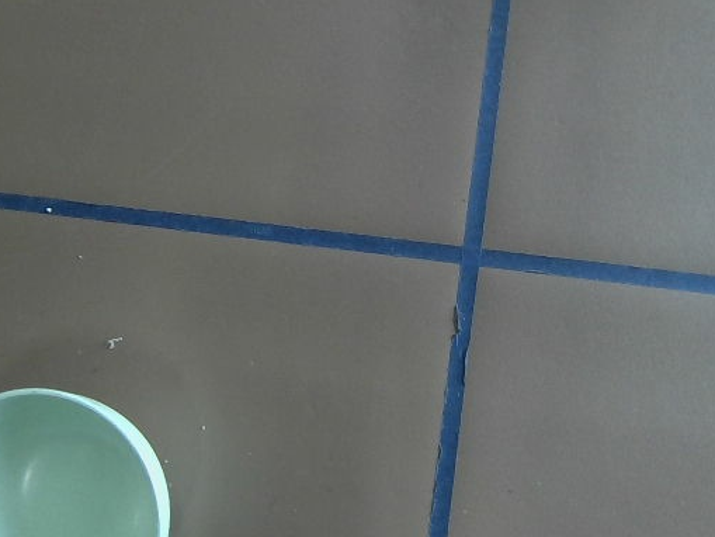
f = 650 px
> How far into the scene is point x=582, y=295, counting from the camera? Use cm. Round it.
36 centimetres
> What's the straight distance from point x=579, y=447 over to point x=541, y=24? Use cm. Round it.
24 centimetres
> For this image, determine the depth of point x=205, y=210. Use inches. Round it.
15 inches
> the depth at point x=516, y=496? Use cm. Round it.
36 centimetres
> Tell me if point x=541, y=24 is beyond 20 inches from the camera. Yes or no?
no
